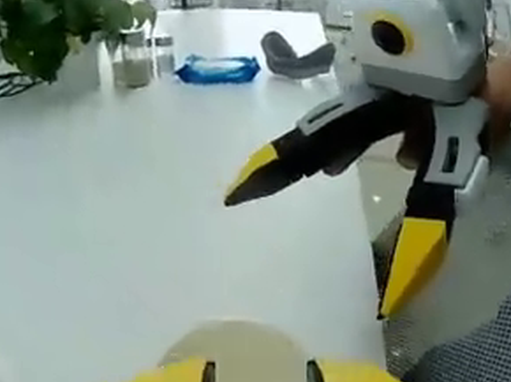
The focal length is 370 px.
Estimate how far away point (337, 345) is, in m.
0.269
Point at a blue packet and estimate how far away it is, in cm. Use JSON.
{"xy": [199, 71], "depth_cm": 76.2}
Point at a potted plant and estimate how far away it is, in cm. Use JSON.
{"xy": [39, 18], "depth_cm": 55.2}
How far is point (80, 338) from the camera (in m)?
0.261
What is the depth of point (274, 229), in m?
0.386
